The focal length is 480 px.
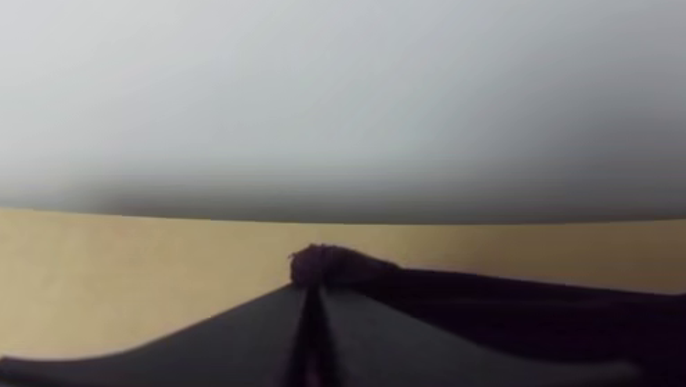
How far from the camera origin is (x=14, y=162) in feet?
1.238

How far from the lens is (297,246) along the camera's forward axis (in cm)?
24.7

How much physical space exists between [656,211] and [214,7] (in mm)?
414

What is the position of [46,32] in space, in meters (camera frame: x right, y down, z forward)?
(-0.226, -0.122, 0.300)

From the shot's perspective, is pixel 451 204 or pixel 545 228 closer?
pixel 545 228

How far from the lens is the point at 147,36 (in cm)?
30.3

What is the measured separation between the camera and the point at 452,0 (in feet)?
0.922

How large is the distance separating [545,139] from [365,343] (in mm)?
320

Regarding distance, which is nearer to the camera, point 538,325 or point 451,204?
point 538,325

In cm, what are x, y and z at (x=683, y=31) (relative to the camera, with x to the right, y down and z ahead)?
(25.9, -11.6, 27.7)

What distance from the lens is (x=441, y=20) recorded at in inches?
11.40

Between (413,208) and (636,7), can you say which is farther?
(413,208)

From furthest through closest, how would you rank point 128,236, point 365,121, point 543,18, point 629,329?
point 365,121 > point 543,18 > point 128,236 > point 629,329

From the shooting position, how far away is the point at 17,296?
0.209 m

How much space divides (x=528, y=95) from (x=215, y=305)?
0.819ft

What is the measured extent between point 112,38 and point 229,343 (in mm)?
313

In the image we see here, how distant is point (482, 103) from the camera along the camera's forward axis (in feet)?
1.064

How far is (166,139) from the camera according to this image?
35.2cm

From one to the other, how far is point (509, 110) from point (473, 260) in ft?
0.452

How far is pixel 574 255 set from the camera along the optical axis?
0.241 meters

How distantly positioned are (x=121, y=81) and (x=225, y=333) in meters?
0.316

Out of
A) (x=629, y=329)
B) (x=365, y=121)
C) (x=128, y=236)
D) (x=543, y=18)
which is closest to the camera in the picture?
(x=629, y=329)

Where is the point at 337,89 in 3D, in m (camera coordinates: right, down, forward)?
(-0.003, -0.071, 0.323)
